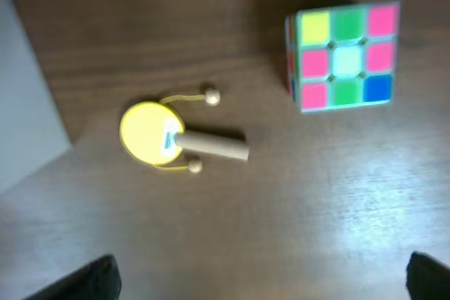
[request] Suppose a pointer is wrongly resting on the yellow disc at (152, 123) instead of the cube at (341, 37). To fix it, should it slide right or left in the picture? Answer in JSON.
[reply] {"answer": "right"}
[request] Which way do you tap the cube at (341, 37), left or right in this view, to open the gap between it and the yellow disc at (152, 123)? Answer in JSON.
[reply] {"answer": "right"}
